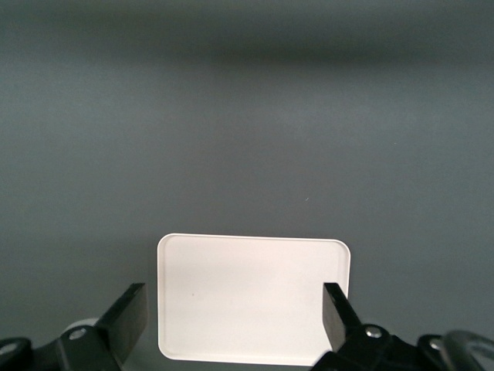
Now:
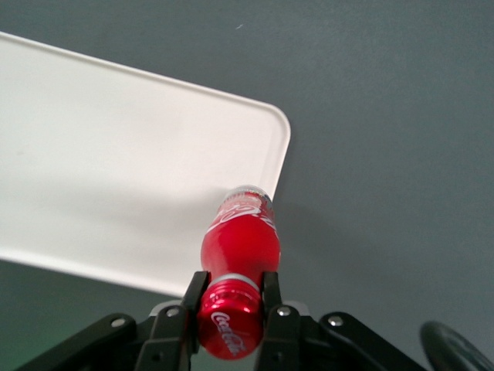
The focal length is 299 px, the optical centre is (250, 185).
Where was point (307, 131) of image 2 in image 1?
[356, 250]
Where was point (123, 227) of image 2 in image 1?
[254, 330]
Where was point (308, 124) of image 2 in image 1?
[356, 247]
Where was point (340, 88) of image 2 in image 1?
[370, 222]
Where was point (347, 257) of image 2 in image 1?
[402, 323]
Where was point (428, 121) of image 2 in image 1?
[431, 229]
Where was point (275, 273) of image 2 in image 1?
on the gripper
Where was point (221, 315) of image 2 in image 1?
out of view
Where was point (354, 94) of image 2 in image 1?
[380, 224]
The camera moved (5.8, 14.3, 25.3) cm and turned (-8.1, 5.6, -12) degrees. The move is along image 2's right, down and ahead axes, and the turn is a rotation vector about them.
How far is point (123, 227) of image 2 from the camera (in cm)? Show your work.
Same point in image 1: (254, 330)
Lens distortion: small
Corrected for the turn = (254, 330) rotated by (8.1, -5.6, 12) degrees = (201, 277)
Shift in x = 201 - 123 = 78 px
Pixels from centre = 201 - 250 = -49 px
Depth = (focal length * move right - pixels from centre * move ahead) / shift = (299 * 5.8 - (-49) * 25.3) / 78 = (1734.2 - (-1239.7)) / 78 = 2973.9 / 78 = 38.1 cm
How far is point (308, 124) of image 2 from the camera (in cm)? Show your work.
Same point in image 1: (356, 247)
Lens distortion: small
Corrected for the turn = (356, 247) rotated by (8.1, -5.6, 12) degrees = (312, 220)
Shift in y = 220 - 124 = 96 px
Pixels from centre = 220 - 185 = 35 px
Depth = (focal length * move down - pixels from centre * move ahead) / shift = (299 * 14.3 - 35 * 25.3) / 96 = (4275.7 - 885.5) / 96 = 3390.2 / 96 = 35.3 cm
